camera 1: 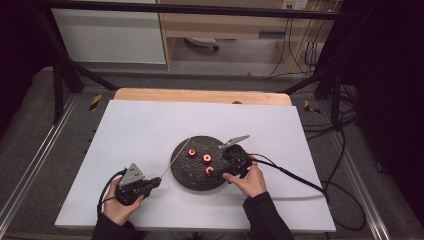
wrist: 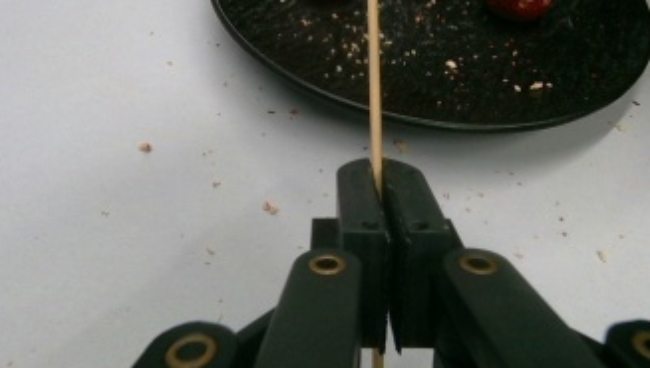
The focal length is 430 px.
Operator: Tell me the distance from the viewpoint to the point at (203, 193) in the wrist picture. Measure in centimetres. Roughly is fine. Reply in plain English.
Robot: The point at (203, 193) in the wrist picture is at a depth of 15 cm.
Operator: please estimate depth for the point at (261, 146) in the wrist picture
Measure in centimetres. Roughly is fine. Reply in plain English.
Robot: The point at (261, 146) in the wrist picture appears at a camera distance of 17 cm.
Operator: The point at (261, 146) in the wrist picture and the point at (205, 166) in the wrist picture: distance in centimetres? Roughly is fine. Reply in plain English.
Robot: Going straight from the point at (261, 146) in the wrist picture to the point at (205, 166) in the wrist picture covers 2 cm.
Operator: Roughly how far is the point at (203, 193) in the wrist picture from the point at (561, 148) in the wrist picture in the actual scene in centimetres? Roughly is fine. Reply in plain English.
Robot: The segment joining the point at (203, 193) in the wrist picture and the point at (561, 148) in the wrist picture has a length of 14 cm.
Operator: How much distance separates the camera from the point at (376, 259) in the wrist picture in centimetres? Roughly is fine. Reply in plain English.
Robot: The image puts the point at (376, 259) in the wrist picture at a depth of 8 cm.
